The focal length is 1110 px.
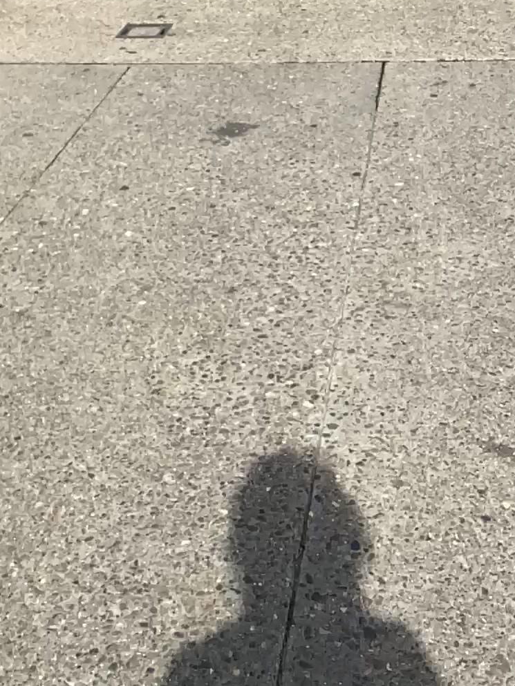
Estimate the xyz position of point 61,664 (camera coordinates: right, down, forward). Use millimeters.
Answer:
(-329, 536, 1921)

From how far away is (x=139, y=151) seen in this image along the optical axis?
12.4 feet

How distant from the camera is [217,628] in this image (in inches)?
77.8

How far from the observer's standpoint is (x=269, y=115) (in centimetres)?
403

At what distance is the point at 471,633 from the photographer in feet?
6.39

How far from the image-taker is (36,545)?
2.17 metres

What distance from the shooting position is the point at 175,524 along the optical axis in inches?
86.8

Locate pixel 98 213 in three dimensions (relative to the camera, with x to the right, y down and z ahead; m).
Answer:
(-0.49, -0.40, 3.39)

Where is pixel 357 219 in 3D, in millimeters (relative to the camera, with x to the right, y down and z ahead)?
(298, -370, 3285)

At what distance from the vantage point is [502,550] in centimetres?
211

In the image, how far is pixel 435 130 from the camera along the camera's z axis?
3.84 meters

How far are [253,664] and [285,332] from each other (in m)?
1.03

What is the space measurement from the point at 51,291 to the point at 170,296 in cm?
33

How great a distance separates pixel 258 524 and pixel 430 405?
20.8 inches

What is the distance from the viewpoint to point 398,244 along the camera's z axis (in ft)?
10.3
